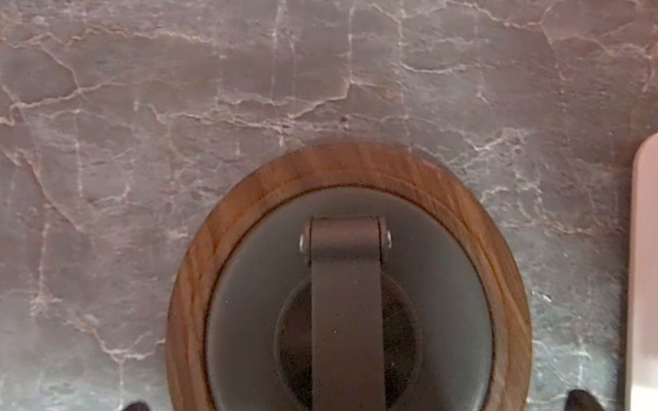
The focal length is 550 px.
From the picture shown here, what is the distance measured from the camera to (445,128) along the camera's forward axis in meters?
0.153

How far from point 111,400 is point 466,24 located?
135 millimetres

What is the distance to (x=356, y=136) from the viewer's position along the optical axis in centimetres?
15.4

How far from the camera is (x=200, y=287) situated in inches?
5.82

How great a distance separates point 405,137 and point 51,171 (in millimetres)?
99

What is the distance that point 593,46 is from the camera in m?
0.151

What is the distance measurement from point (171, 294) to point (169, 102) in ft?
0.160

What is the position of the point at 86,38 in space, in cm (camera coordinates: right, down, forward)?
(-7.0, -4.6, 15.8)

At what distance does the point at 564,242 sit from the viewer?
0.499 feet

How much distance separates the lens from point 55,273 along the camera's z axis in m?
0.158

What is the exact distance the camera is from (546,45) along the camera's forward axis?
152 mm

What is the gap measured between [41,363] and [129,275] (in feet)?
0.100

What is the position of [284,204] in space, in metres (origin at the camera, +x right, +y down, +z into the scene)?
(-0.011, -0.001, 0.146)

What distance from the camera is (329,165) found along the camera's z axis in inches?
5.80

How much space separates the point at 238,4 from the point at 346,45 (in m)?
0.033

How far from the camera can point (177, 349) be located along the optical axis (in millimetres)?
147

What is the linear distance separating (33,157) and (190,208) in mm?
47

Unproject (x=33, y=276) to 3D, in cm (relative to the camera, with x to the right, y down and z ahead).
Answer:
(-8.0, 1.6, 15.8)
